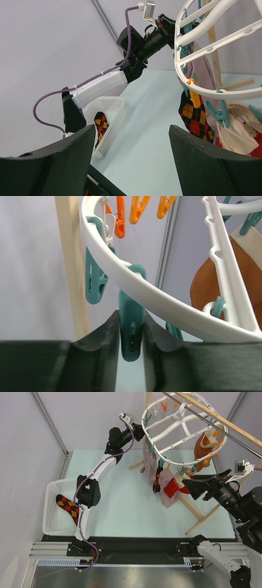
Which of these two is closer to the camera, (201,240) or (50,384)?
(50,384)

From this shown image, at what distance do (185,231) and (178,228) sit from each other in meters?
0.030

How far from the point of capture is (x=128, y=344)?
4.57 inches

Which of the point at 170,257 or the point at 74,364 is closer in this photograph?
the point at 74,364

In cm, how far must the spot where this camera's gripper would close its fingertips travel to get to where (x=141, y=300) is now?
6.3

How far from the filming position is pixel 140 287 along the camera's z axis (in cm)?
8.6

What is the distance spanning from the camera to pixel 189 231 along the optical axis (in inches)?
24.34

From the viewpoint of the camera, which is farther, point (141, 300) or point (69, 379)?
point (141, 300)

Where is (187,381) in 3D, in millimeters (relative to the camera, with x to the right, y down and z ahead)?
(13, 21, 38)

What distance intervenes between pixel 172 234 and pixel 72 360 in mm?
691

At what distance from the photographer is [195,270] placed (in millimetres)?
666

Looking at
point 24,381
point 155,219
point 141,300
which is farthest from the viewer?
point 155,219

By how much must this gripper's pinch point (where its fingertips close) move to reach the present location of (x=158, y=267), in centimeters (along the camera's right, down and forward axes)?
(12.7, -13.3, 59.3)

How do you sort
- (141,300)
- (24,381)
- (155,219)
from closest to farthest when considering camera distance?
(24,381), (141,300), (155,219)

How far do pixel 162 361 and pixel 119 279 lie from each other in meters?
0.052

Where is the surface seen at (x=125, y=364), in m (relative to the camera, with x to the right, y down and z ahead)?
(-0.018, 0.223, 0.489)

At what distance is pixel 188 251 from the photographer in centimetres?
65.4

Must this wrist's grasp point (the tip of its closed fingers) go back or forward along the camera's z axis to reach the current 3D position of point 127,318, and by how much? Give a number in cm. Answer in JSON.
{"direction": "back", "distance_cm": 4.2}

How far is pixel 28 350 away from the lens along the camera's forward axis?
3.3 centimetres

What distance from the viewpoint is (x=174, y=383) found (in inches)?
1.90

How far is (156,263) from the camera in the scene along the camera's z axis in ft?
2.363

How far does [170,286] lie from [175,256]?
14.8 centimetres

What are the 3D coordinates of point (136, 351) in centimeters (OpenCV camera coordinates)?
(0.4, 4.4, 11.9)

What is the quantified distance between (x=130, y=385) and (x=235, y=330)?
1.432 feet

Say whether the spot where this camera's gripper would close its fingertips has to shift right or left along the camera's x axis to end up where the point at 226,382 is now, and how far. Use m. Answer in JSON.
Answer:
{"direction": "right", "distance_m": 0.019}

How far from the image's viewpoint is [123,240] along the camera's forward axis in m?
0.489

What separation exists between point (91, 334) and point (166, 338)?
42 millimetres
